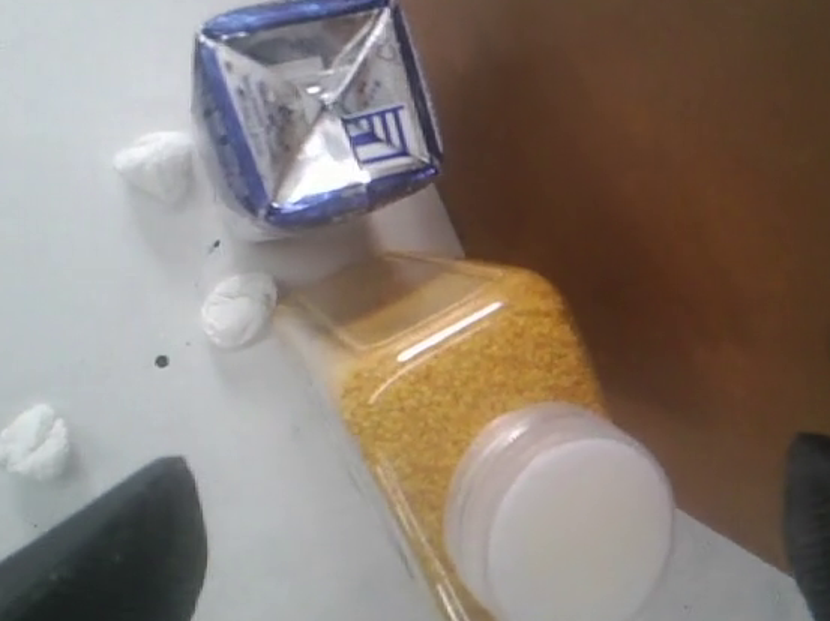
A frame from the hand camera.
[INFO] lateral move to align with the white fluffy crumb at (35,440): Left by 13 cm.
[INFO] fingertip distance (the yellow bottle at (532,510)): 1 cm.
